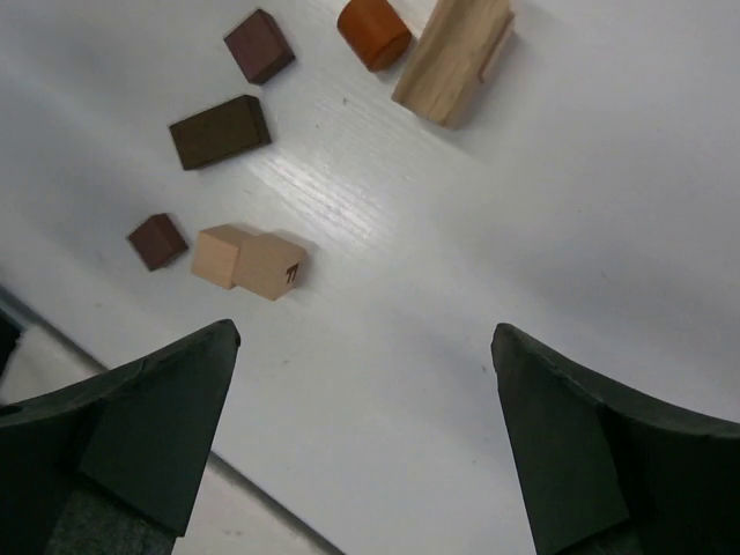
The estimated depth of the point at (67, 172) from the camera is 330 millimetres.
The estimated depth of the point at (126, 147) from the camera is 312 millimetres.
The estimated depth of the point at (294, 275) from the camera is 294 millimetres.
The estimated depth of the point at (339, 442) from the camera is 327 millimetres.
